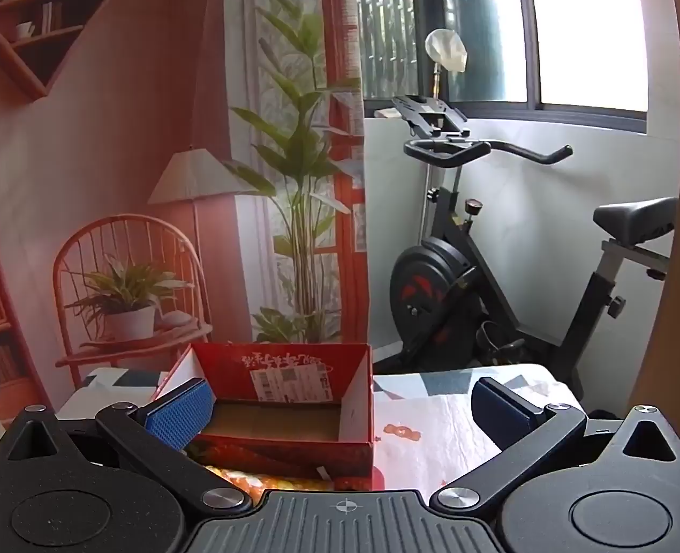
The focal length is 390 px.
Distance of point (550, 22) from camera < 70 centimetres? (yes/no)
No
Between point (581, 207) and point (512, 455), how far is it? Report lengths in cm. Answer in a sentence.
The real-world distance between point (512, 455) and point (581, 207) is approximately 126.2 centimetres.
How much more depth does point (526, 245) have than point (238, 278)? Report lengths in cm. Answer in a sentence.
The range offset of point (526, 245) beyond point (238, 278) is 23.7 centimetres.
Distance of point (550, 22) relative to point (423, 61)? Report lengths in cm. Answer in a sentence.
The 3D distance between point (423, 61) and point (550, 22) comes to 65.0 centimetres.
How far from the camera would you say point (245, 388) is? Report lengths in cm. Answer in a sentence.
The range from the camera to point (245, 388) is 67.1 centimetres.
